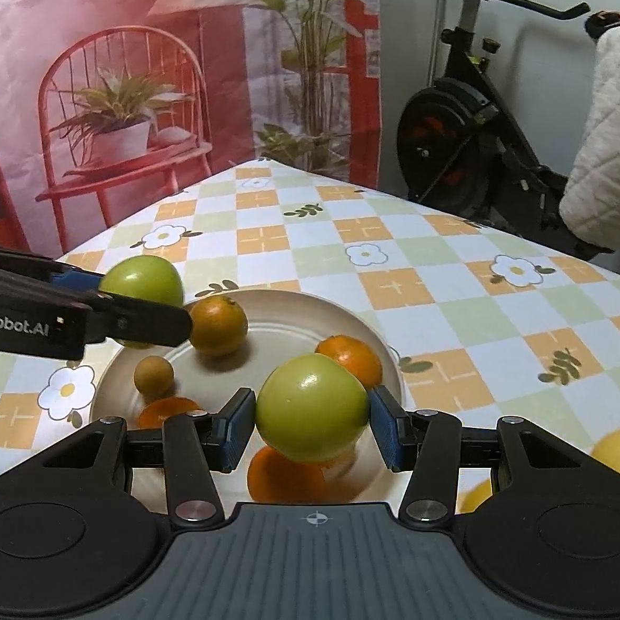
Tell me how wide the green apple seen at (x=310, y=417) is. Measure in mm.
39 millimetres

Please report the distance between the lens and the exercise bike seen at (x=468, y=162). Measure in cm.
110.5 centimetres

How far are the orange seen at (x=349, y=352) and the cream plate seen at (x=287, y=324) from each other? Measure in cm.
8.3 centimetres

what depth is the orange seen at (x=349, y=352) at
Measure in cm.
22.5 centimetres

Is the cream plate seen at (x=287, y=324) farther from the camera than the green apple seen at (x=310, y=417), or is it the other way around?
the cream plate

